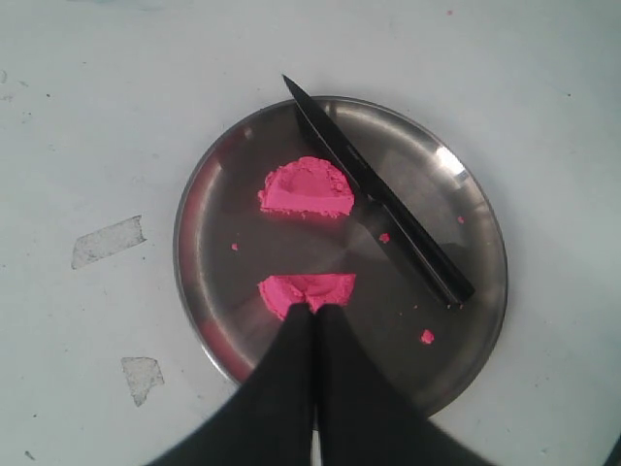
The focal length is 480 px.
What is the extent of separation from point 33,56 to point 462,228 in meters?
0.37

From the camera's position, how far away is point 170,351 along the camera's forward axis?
321 mm

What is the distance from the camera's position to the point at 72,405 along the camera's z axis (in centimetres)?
29.7

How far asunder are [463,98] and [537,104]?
0.08m

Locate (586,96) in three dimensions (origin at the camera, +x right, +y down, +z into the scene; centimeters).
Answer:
(28.7, -12.0, 50.0)

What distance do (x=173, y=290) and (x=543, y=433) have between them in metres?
0.29

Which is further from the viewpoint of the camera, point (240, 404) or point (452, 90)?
point (452, 90)

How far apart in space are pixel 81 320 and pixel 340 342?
0.27 meters

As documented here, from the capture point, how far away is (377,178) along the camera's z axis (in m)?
0.39

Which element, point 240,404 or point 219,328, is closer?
point 240,404

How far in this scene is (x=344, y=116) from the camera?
1.343ft

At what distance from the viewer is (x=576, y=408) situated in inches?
14.70

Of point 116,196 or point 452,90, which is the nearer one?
point 116,196

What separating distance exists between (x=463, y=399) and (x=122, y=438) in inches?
9.31

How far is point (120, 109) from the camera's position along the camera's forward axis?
376 mm

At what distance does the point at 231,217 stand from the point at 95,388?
0.14m

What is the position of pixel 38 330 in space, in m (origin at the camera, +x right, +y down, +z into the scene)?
(-0.173, 0.076, 0.308)

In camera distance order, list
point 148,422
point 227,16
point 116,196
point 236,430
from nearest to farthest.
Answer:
point 236,430, point 148,422, point 116,196, point 227,16

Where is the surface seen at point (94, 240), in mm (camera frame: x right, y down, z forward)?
(-150, 20, 336)

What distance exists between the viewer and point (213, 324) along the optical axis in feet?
1.08

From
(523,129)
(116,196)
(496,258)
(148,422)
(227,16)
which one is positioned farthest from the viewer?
(523,129)

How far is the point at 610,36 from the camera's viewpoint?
546mm

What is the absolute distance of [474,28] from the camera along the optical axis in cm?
49.9
